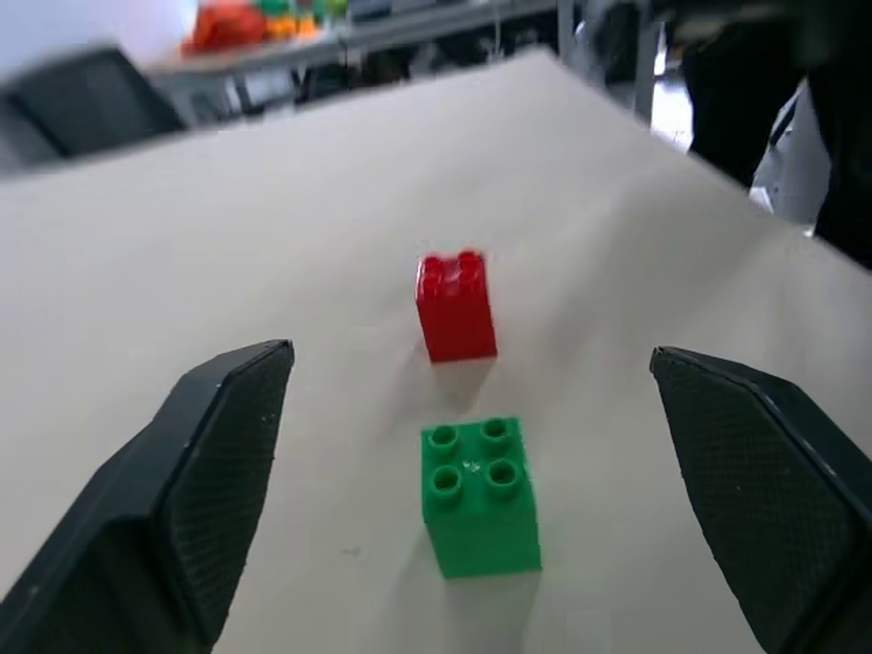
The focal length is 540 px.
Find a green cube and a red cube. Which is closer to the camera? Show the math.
Green cube: at (477, 489), depth ≈ 15.0 cm
Red cube: at (453, 303), depth ≈ 23.1 cm
Comparison: 15.0 < 23.1
Answer: green cube
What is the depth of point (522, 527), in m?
0.146
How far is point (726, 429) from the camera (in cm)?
7.9
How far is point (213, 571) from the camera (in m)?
0.067
